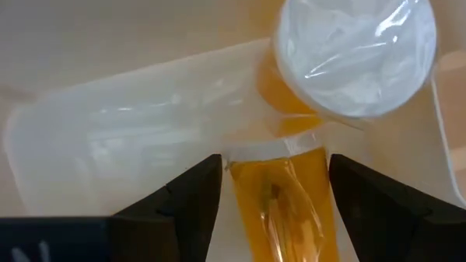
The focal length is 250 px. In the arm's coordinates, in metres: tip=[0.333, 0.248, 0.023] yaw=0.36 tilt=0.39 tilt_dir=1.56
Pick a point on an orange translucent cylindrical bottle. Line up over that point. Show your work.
Orange translucent cylindrical bottle: pixel (286, 196)
Going straight down, the gripper lands at: (274, 168)
Gap right in the image: about 0.003 m
Gap up in the image: about -0.011 m
Image right, in the arm's axes = (cos(yaw), sin(yaw)) = (cos(0.36), sin(0.36)) = (0.936, 0.352)
Image up, in the arm's axes = (-sin(yaw), cos(yaw)) = (-0.352, 0.936)
Move = gap right * image right + gap up * image up = 0.003 * (0.936, 0.352) + (-0.011) * (-0.352, 0.936) = (0.007, -0.009) m
New position = tip + move = (0.333, 0.248) + (0.007, -0.009) = (0.340, 0.239) m
Length of the move = sqrt(0.007^2 + (-0.009)^2) = 0.011 m
Lined up before moving (within 0.02 m)? 0.011 < 0.02, so yes
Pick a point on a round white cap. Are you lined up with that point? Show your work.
Round white cap: pixel (355, 46)
Going straight down, the gripper lands at: (274, 168)
Gap right in the image: about 0.017 m
Gap up in the image: about 0.043 m
Image right, in the arm's axes = (cos(yaw), sin(yaw)) = (cos(0.36), sin(0.36)) = (0.936, 0.352)
Image up, in the arm's axes = (-sin(yaw), cos(yaw)) = (-0.352, 0.936)
Move = gap right * image right + gap up * image up = 0.017 * (0.936, 0.352) + 0.043 * (-0.352, 0.936) = (0.001, 0.046) m
New position = tip + move = (0.333, 0.248) + (0.001, 0.046) = (0.334, 0.294) m
Length of the move = sqrt(0.001^2 + 0.046^2) = 0.046 m
Lined up (within 0.02 m)? 0.046 >= 0.02, so no
